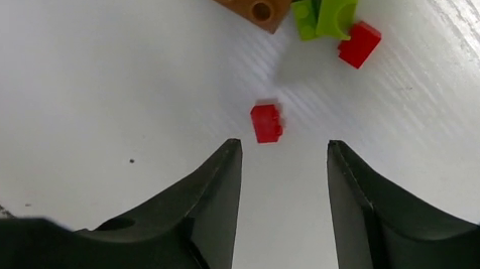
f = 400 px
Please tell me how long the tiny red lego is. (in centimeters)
1.7

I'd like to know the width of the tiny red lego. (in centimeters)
1.2

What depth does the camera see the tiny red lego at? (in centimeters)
17.7

